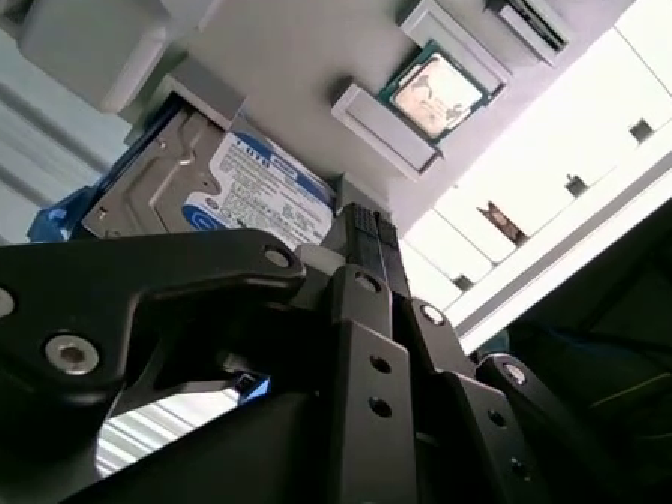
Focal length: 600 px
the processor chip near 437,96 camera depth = 27.3 centimetres.
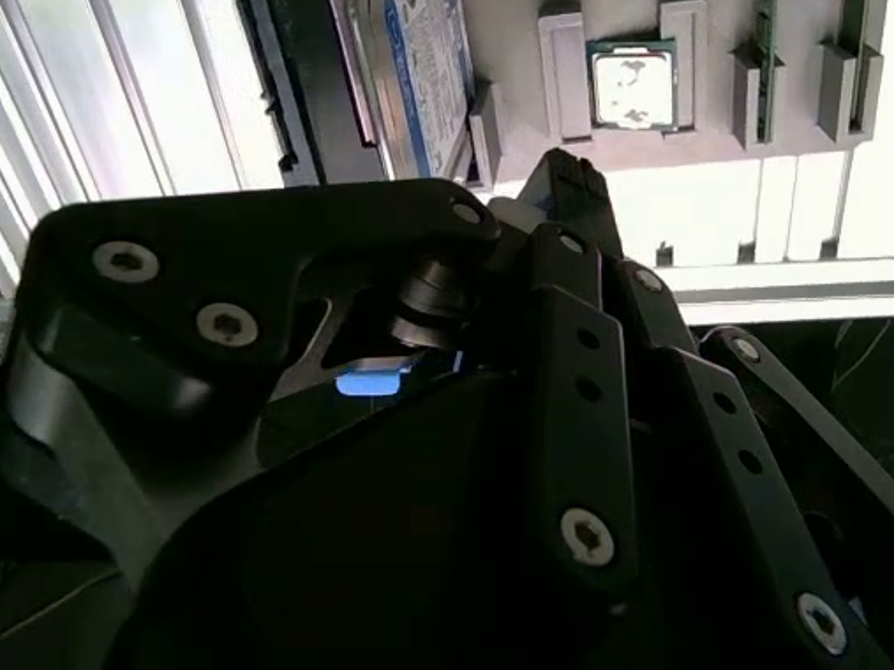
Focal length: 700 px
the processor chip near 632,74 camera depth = 28.4 centimetres.
